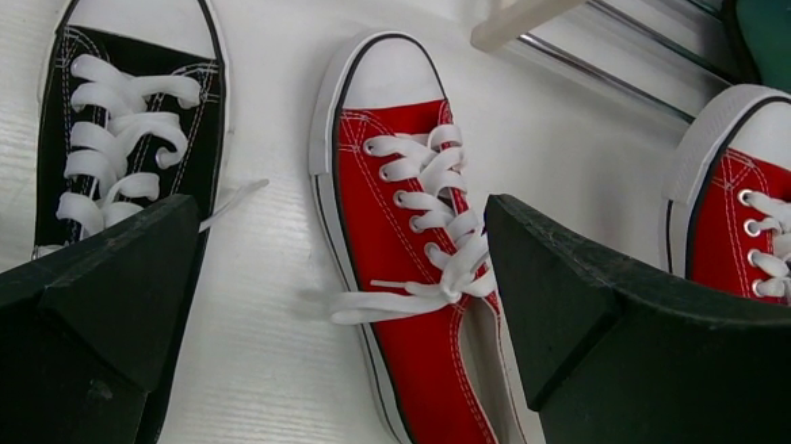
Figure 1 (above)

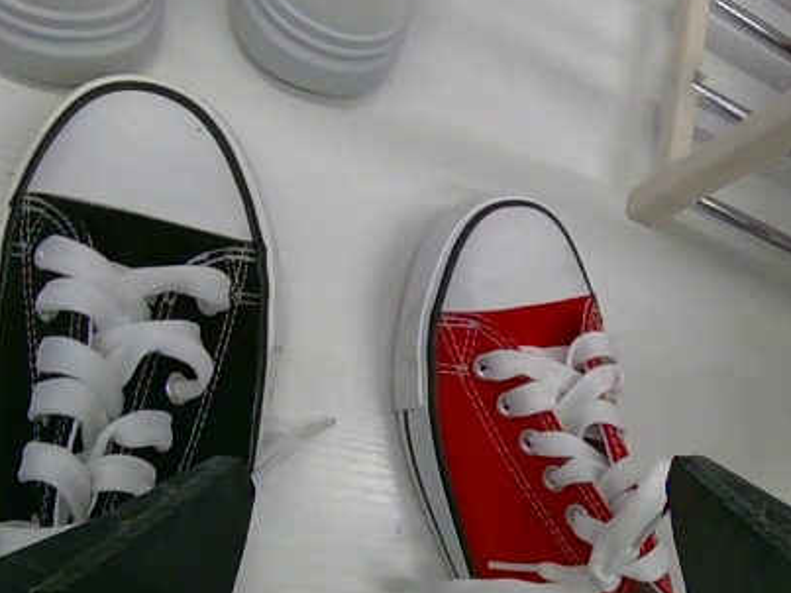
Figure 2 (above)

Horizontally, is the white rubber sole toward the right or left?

left

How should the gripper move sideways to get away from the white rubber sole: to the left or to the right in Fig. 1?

left

